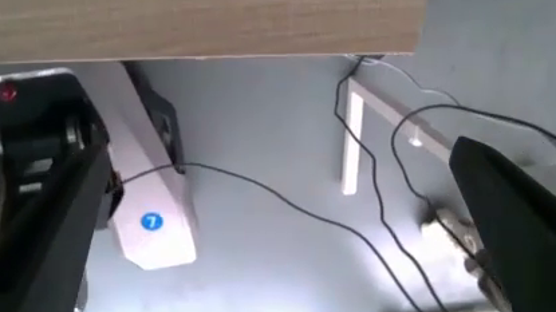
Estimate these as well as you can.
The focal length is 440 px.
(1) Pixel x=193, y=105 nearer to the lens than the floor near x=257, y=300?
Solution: yep
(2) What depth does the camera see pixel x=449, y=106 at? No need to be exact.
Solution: approximately 1270 mm
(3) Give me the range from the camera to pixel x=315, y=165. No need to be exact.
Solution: approximately 1227 mm
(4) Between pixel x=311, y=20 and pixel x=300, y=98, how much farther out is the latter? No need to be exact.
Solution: approximately 829 mm
